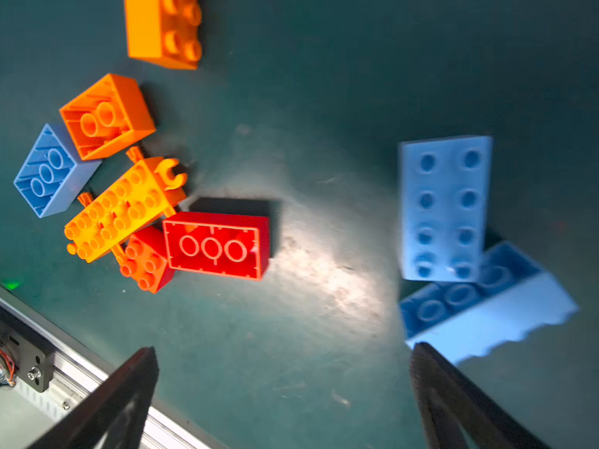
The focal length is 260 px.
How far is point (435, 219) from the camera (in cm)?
11.9
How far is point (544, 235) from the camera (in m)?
0.127
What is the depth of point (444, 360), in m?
0.081
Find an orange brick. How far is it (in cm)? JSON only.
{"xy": [163, 23], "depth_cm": 12.5}
